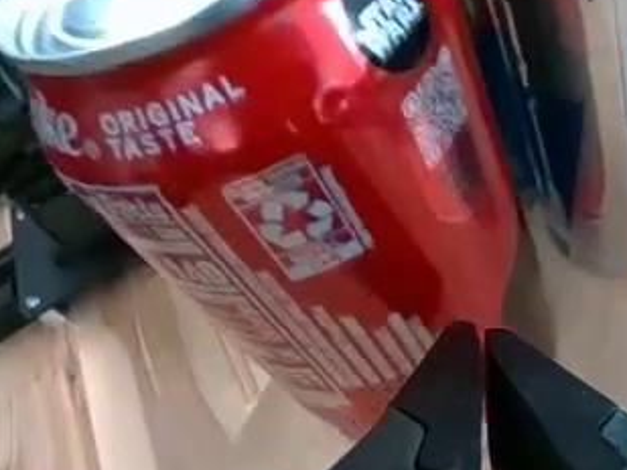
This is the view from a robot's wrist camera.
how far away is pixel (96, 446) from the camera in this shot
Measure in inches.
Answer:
16
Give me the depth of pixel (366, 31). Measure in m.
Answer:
0.09
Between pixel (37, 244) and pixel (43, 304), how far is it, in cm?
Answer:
5
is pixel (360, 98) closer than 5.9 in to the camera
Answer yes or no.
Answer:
yes
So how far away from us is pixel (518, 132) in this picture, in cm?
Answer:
14
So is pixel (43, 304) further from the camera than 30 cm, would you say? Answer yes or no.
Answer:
yes
